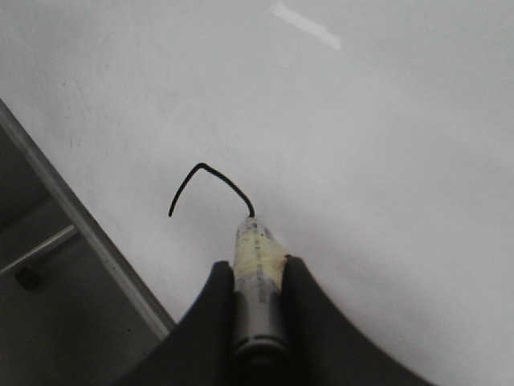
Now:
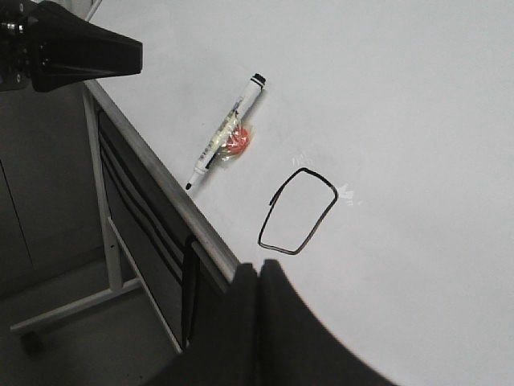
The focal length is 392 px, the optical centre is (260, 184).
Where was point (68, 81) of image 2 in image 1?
moved
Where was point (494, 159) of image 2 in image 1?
[493, 170]
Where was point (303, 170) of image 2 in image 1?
[202, 165]
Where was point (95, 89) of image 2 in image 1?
out of view
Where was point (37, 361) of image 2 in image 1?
[37, 295]
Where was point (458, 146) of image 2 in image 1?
[429, 141]
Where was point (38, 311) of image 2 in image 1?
[23, 248]
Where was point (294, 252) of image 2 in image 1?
hidden
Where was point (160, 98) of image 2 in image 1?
[7, 40]
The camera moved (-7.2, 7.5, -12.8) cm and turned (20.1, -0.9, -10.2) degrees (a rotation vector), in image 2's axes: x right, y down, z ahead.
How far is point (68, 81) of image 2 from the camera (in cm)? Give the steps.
Match in image 1: it moved, so can't triangulate
Estimated depth ≈ 26.8 cm
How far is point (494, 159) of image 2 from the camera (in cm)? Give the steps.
Match in image 1: (493, 170)
Lens distortion: small
Corrected for the turn = (493, 170) rotated by (-20.1, 0.9, 10.2) degrees = (504, 359)
Disparity in y = 359 - 159 = 200 px
Pixels from centre = 359 - 184 = 175 px
Depth = (focal length · move down - pixels from centre · move ahead) / disparity = (392 · 7.5 - 175 · (-12.8)) / 200 = (2940 - (-2240)) / 200 = 5180 / 200 = 25.9 cm
